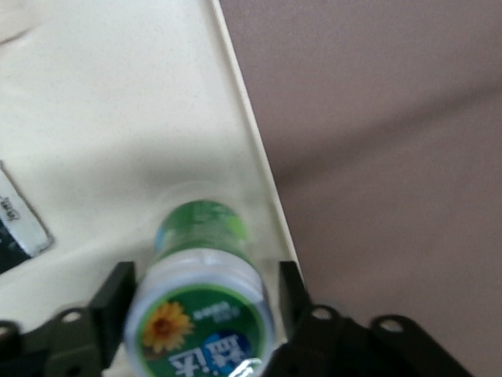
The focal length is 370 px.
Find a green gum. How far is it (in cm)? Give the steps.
Pixel: (199, 300)
Edges: (138, 288), (265, 288)
Span in the image = 265 − 138 = 127 px
Actual span ≈ 4.6 cm
Distance = focal length × actual span ÷ span in the image = 370 × 4.6 ÷ 127 = 13.4 cm
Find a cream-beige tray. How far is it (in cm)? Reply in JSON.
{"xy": [114, 90], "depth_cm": 19.3}
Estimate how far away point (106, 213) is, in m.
0.205
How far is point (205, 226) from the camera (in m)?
0.166
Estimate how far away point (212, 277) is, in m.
0.128
